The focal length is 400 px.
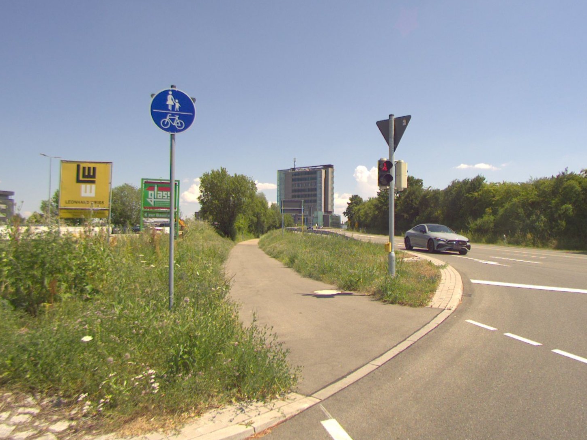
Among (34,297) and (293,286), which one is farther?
(293,286)

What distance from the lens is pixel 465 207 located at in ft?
171

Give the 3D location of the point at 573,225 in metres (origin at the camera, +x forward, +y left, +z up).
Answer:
(34.27, -24.34, -0.47)

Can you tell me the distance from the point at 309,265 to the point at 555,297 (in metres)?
7.32

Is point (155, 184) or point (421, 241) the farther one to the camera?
point (421, 241)

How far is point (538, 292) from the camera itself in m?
7.99

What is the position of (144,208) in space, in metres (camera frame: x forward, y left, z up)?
(19.17, 6.99, 0.52)

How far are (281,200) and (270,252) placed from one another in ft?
43.2

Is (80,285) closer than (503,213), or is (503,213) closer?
(80,285)

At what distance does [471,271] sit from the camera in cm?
1113

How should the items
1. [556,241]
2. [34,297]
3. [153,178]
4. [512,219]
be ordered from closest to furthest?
[34,297] < [153,178] < [556,241] < [512,219]

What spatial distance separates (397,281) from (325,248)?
7.41 metres

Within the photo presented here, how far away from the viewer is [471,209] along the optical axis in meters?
52.1

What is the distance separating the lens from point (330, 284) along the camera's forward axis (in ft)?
34.0

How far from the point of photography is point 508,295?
25.3 ft

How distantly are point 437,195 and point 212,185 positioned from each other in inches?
1318

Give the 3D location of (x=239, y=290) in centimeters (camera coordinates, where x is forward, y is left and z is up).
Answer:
(964, 128, -163)

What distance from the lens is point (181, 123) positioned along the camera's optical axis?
5.47 metres

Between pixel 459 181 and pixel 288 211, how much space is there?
28.3 metres

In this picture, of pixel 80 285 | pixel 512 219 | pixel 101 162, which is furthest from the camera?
pixel 512 219

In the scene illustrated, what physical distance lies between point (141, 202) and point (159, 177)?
55.1 inches

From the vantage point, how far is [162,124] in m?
5.40

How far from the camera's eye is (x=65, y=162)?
1070 centimetres
